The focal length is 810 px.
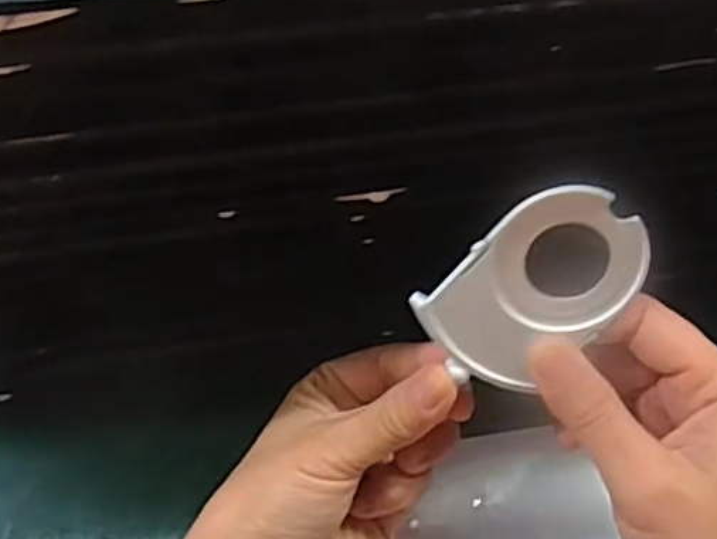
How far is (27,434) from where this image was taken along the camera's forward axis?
1.339 ft

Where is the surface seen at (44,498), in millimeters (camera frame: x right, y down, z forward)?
(-137, 98, 389)

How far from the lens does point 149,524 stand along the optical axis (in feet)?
1.240

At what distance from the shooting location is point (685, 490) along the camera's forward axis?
25.8 cm

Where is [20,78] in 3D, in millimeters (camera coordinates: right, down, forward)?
(-101, -59, 249)

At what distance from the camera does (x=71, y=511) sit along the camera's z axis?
15.11 inches

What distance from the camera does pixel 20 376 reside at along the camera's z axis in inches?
15.84

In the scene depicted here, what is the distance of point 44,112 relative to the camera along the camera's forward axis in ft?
0.850

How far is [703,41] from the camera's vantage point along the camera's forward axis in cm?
26.4

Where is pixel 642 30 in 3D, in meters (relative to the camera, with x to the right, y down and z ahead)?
(0.094, -0.079, 0.256)

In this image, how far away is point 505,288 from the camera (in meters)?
0.274

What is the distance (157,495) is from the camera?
1.268 feet
